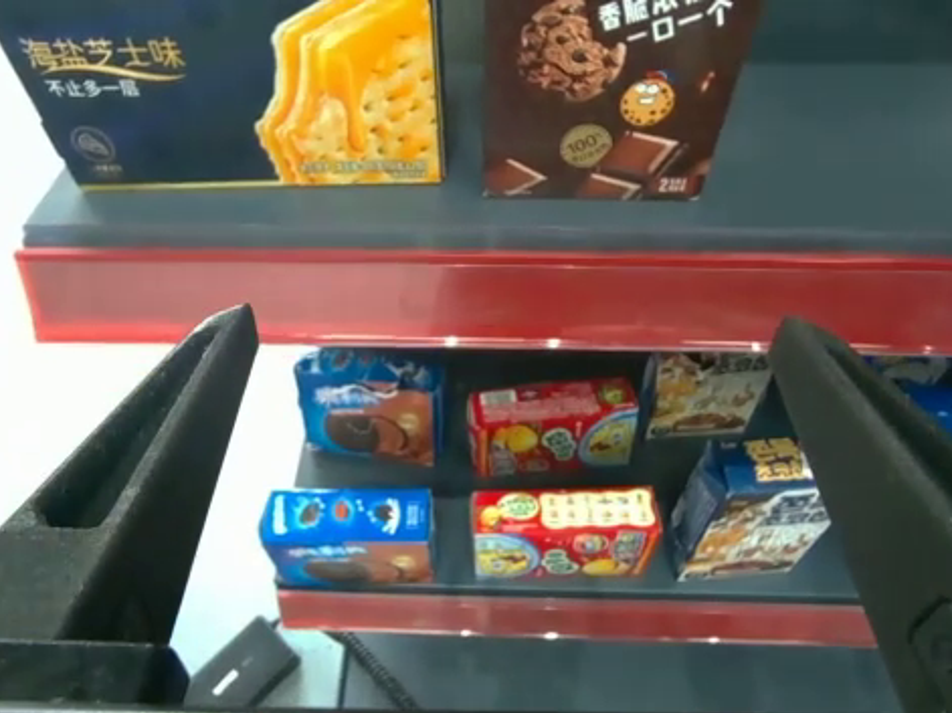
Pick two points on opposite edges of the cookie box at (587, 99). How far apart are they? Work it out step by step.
Physical size: about 8.6 cm
Edges: (488, 99), (730, 99)
Size in the image = 730 - 488 = 242 px
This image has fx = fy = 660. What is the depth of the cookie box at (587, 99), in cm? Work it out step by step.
Distance = focal length * physical size / size in the image = 660 * 8.6 / 242 = 23.5 cm
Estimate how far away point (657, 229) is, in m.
0.26
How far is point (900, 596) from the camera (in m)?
0.09
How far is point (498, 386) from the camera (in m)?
0.61
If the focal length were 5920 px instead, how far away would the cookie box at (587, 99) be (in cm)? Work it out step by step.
Distance = focal length * physical size / size in the image = 5920 * 8.6 / 242 = 210.4 cm
